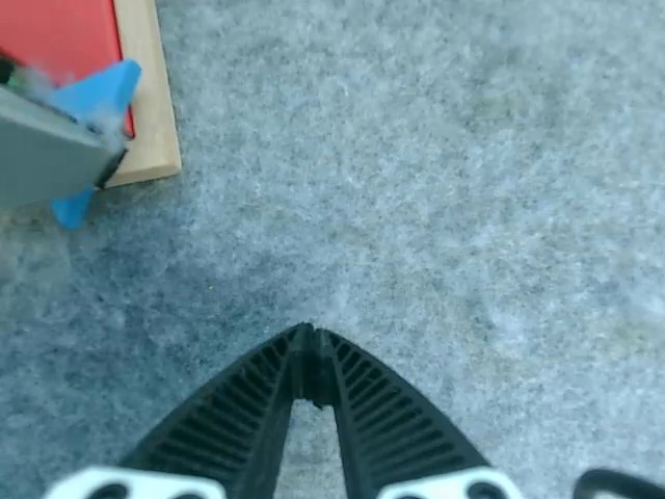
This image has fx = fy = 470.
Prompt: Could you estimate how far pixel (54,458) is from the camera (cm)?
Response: 13.0 cm

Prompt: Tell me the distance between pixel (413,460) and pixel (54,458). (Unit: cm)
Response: 10.7 cm

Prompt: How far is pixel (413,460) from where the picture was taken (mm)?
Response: 82 mm

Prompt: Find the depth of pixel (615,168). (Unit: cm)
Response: 14.6 cm

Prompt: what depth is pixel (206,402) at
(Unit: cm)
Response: 9.2 cm

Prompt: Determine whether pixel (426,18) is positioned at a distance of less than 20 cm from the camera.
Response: yep

